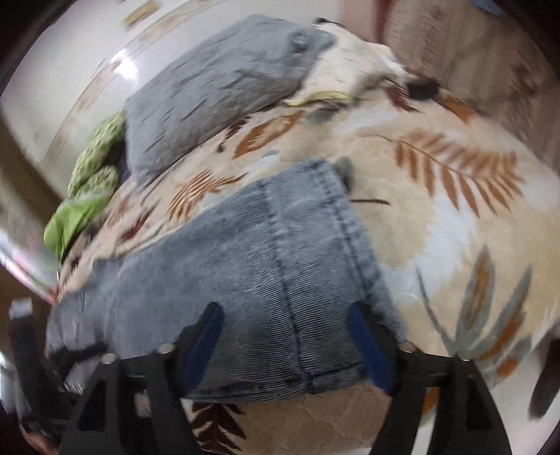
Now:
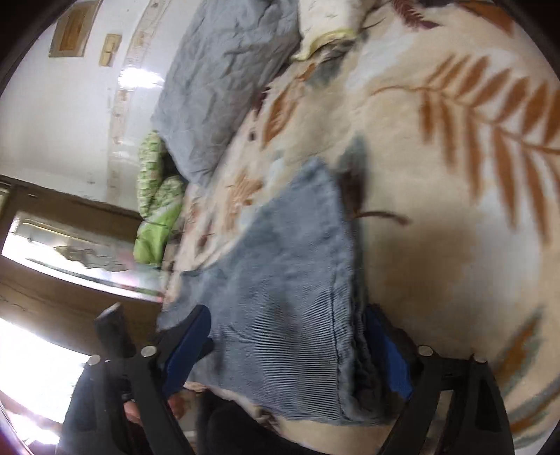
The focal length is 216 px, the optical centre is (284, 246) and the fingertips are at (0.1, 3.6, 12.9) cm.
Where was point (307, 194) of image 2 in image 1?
[308, 177]
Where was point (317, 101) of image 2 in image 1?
[312, 131]
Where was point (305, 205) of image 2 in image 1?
[304, 184]
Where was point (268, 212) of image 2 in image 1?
[263, 184]
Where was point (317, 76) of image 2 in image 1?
[314, 116]
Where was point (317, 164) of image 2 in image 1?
[320, 159]
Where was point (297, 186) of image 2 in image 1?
[300, 170]
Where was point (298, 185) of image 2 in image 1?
[301, 170]
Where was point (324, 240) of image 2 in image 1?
[326, 204]
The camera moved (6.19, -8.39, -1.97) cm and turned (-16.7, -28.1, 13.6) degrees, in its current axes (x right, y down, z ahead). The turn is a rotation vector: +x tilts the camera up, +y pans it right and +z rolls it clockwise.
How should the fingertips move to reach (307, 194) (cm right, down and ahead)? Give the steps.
In image 1: (308, 177)
Lens distortion: small
Corrected for the turn = (308, 177) rotated by (16.7, 28.1, -13.6) degrees = (413, 52)
Parallax in y = 52 - 194 = -142 px
Pixels from centre = 52 - 246 = -194 px
Depth = (focal length * move down - pixels from centre * move ahead) / parallax = (216 * (-8.39) - (-194) * (-1.97)) / (-142) = (-1812.24 - 382.18) / (-142) = -2194.42 / (-142) = 15.5 cm
Right of the camera = (x - centre x) * depth / focal length = (307 - 284) * 15.5 / 216 = 1.7 cm
Down from the camera = (y - centre y) * depth / focal length = (194 - 246) * 15.5 / 216 = -3.7 cm
Offset = (right, down, depth) - fingertips = (1.7, -3.7, 15.5) - (0.1, 3.6, 12.9) = (1.6, -7.3, 2.6) cm
Is that point where the fingertips would close? no
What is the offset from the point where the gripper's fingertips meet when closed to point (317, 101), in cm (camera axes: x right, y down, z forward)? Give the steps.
In image 1: (312, 131)
Lens distortion: significant, but it mostly cancels in the depth
Corrected for the turn = (312, 131) rotated by (16.7, 28.1, -13.6) degrees = (408, -29)
Parallax in y = -29 - 101 = -130 px
Pixels from centre = -29 - 246 = -275 px
Depth = (focal length * move down - pixels from centre * move ahead) / parallax = (216 * (-8.39) - (-275) * (-1.97)) / (-130) = (-1812.24 - 541.75) / (-130) = -2353.99 / (-130) = 18.1 cm
Right of the camera ≈ 3.4 cm
Down from the camera ≈ -14.7 cm
Offset = (right, down, depth) - fingertips = (3.4, -14.7, 18.1) - (0.1, 3.6, 12.9) = (3.3, -18.3, 5.2) cm
Is that point where the fingertips would close? no
